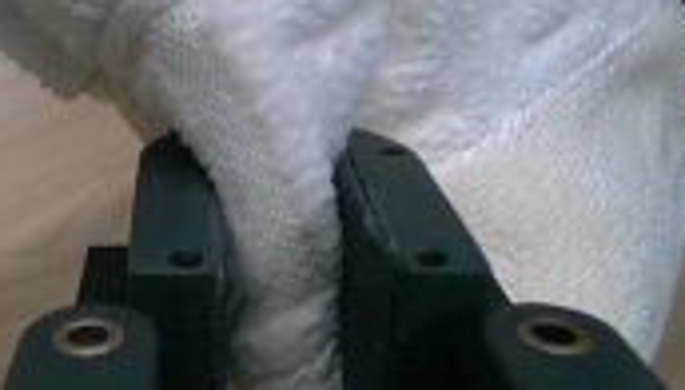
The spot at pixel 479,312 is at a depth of 80mm.
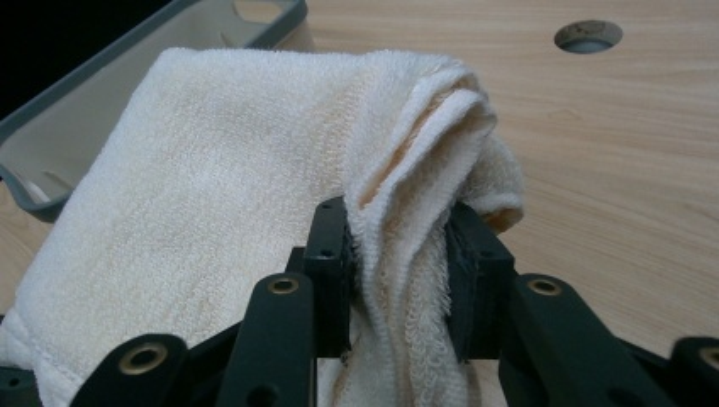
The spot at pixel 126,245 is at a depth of 132mm.
